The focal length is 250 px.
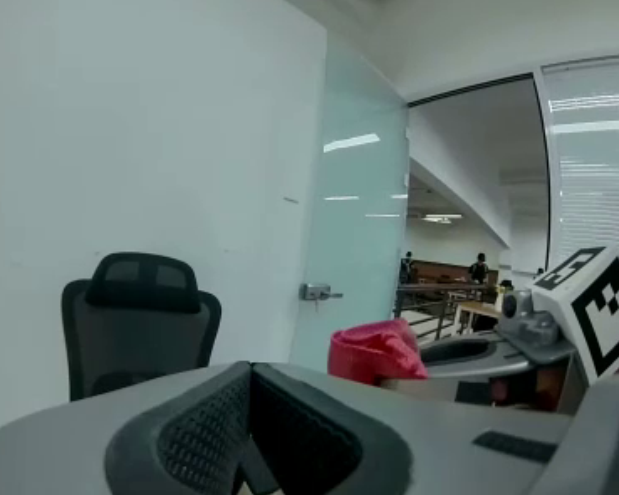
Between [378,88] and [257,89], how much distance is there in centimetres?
97.3

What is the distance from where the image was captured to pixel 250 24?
3.113 feet

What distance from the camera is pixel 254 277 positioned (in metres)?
1.078

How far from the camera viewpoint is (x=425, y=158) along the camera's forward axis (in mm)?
2524

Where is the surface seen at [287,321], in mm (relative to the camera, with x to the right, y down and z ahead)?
(-100, 366, 1229)

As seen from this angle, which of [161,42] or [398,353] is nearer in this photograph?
[398,353]

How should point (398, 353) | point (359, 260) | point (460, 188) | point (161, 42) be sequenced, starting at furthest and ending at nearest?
point (460, 188) → point (359, 260) → point (161, 42) → point (398, 353)

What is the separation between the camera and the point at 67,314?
0.532m

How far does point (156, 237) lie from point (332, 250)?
0.851 metres

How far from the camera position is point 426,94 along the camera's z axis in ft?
5.431

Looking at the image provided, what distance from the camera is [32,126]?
44.9 cm

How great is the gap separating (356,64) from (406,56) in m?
0.630

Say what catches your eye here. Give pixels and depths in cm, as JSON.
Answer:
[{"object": "chair", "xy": [138, 323], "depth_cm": 66.3}, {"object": "cloth", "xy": [376, 351], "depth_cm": 16.1}]

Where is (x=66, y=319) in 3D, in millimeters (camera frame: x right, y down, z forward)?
(-714, 232, 526)

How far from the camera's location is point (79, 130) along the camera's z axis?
561 millimetres

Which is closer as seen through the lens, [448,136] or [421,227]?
[448,136]

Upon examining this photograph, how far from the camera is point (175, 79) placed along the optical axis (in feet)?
2.500

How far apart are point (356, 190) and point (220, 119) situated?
825 millimetres
